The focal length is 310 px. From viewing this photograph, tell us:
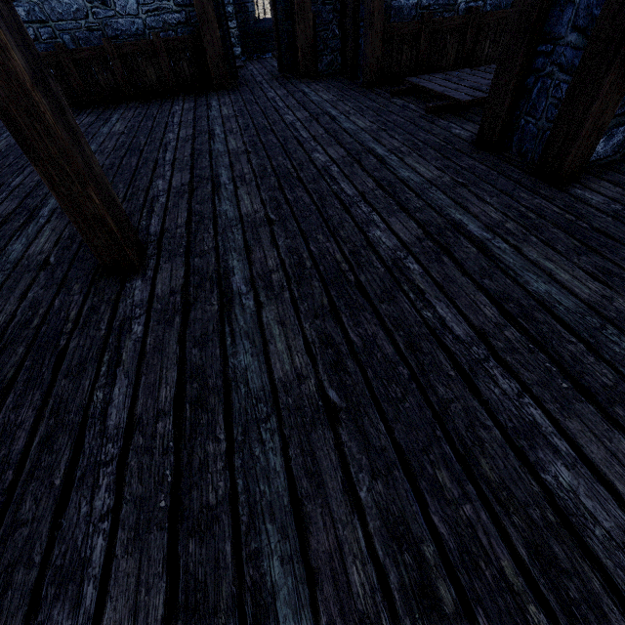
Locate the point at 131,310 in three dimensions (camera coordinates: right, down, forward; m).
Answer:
(-1.30, -0.02, 2.24)

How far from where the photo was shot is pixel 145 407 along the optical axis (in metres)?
1.68

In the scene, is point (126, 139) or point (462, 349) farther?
point (126, 139)

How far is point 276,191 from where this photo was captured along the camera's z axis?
11.2 ft

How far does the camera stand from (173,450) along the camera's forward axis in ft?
4.97

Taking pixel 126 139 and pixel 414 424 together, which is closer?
pixel 414 424

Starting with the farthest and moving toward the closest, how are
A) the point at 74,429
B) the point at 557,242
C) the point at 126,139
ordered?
the point at 126,139, the point at 557,242, the point at 74,429

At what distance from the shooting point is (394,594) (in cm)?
110

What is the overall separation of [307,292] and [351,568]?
5.06 ft

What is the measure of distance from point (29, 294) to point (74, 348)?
2.91 ft

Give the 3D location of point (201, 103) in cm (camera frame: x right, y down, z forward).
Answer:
(-237, -447, 668)

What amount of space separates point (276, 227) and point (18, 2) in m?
8.03

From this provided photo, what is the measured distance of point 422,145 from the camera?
4027 mm

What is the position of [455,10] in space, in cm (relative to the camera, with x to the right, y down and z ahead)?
(279, -590, 610)

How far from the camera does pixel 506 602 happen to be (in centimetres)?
106

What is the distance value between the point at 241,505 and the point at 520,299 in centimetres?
201

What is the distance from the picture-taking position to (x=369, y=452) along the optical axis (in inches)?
56.6

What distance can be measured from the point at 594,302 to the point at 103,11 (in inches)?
377

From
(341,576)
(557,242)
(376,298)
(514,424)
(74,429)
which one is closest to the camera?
(341,576)

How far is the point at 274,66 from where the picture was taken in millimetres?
9320

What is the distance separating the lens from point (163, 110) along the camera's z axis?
6434 mm

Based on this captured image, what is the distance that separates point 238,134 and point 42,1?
529cm

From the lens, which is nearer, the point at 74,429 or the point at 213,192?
the point at 74,429
